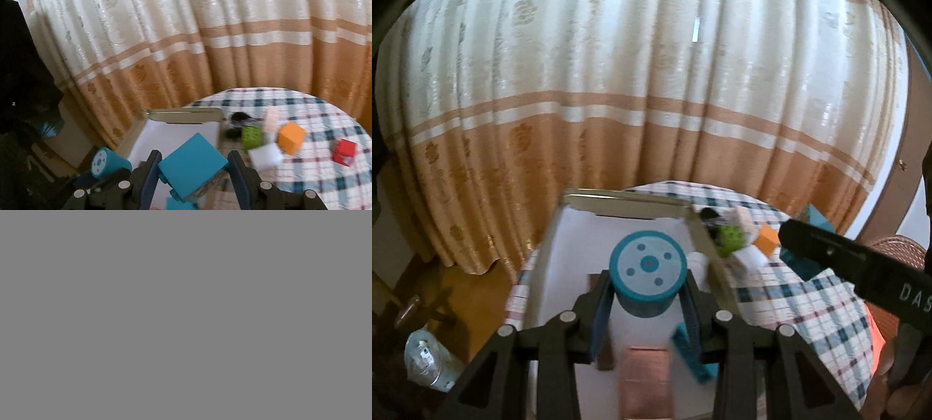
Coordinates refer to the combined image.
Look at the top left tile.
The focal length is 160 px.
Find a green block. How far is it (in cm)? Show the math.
Pixel: (251, 137)
Edges: (252, 126), (252, 149)
Apparent size = 149 − 126 = 23 px
True size ≈ 4.0 cm
Depth = focal length × true size ÷ apparent size = 160 × 4.0 ÷ 23 = 27.8 cm
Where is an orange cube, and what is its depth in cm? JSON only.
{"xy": [292, 137], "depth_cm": 22.8}
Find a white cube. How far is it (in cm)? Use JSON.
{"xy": [265, 157], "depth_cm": 23.6}
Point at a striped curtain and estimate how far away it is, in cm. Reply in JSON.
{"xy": [218, 24], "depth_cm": 39.3}
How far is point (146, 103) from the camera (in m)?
0.699
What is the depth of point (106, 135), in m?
1.062
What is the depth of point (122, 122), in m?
0.937
